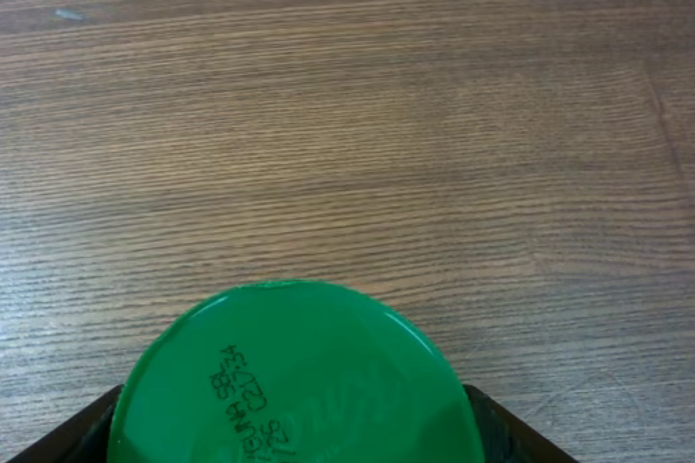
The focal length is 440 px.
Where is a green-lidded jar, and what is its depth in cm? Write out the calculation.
Pixel: (294, 394)
Endpoints: (126, 386), (460, 386)
Size in the image = 460 - 126 = 334 px
True size ≈ 5.6 cm
Depth = focal length × true size / size in the image = 440 × 5.6 / 334 = 7.4 cm
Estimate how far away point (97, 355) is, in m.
0.17
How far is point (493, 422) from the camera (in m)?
0.08
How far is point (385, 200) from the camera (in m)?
0.19
